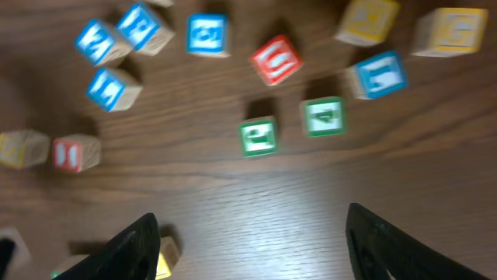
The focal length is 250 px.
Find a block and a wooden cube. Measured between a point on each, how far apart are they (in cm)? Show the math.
Block: at (365, 27), depth ≈ 19.3 cm
Wooden cube: at (25, 144), depth ≈ 25.9 cm
Difference in the image plane ≈ 33.4 cm
Depth difference = 25.9 - 19.3 = 6.6 cm
Straight-line distance = √(difference in the image plane² + depth difference²) = √(33.4² + 6.6²) = 34.0 cm
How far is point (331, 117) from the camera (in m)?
0.209
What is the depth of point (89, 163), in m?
0.267
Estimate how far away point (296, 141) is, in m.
0.247
